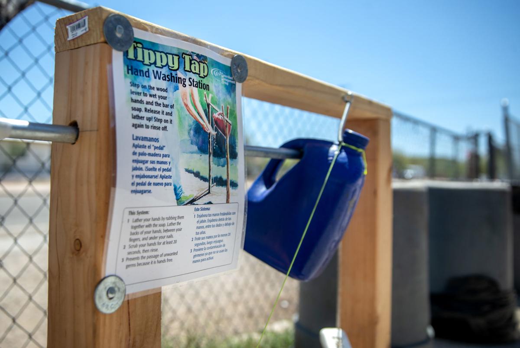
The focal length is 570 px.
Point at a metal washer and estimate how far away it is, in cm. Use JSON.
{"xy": [109, 294], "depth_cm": 68.3}
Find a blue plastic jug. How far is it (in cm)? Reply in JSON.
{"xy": [299, 202], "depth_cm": 94.6}
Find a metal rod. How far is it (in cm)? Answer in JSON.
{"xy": [272, 152], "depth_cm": 97.8}
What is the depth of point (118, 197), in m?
0.676
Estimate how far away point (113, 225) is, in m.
0.674
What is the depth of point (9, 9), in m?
1.171
